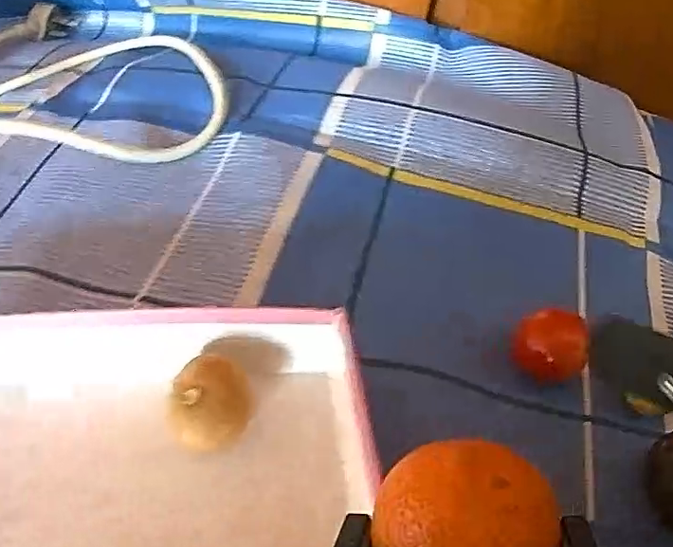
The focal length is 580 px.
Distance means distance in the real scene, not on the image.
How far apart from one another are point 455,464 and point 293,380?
8.7cm

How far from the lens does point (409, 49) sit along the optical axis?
0.367 metres

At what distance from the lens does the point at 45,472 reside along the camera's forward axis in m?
0.157

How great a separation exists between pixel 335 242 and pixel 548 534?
6.37 inches

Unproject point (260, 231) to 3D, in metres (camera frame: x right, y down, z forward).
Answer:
(-0.031, -0.017, 0.237)

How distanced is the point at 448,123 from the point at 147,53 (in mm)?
194

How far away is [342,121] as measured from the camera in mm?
295

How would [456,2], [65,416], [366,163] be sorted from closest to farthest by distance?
[65,416], [366,163], [456,2]

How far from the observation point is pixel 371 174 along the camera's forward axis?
273mm

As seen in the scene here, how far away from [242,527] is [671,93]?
390 mm

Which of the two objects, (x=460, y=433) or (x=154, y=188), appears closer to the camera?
(x=460, y=433)

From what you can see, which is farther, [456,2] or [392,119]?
[456,2]

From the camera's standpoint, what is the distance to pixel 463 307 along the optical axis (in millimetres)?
225

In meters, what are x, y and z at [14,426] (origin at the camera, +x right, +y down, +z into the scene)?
(-0.108, 0.043, 0.166)

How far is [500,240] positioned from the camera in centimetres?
25.5

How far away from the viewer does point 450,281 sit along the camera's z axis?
23.5 cm

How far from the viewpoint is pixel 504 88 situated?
33.8 centimetres

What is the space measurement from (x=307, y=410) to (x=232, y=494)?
36mm

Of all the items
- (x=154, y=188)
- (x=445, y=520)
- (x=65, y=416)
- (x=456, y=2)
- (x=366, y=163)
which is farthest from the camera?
(x=456, y=2)

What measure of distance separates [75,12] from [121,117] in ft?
0.571

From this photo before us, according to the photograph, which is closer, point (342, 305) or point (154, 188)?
point (342, 305)

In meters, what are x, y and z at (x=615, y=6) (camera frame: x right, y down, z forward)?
(0.171, -0.187, 0.328)

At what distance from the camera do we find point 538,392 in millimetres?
202
